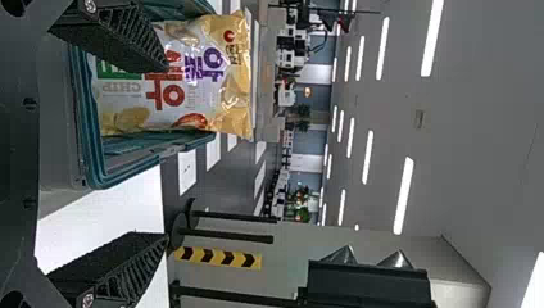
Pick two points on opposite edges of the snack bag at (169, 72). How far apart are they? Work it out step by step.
Physical size: about 14.6 cm
Endpoints: (168, 21), (171, 129)
Size in pixels = sqrt((171 - 168)^2 + (129 - 21)^2) = 108 px
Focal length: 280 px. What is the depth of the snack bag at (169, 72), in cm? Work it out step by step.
Depth = focal length * physical size / size in pixels = 280 * 14.6 / 108 = 37.9 cm
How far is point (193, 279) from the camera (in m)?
2.601
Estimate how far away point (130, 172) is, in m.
0.237
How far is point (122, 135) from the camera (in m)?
0.381
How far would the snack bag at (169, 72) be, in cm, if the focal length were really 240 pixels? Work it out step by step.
Depth = focal length * physical size / size in pixels = 240 * 14.6 / 108 = 32.4 cm
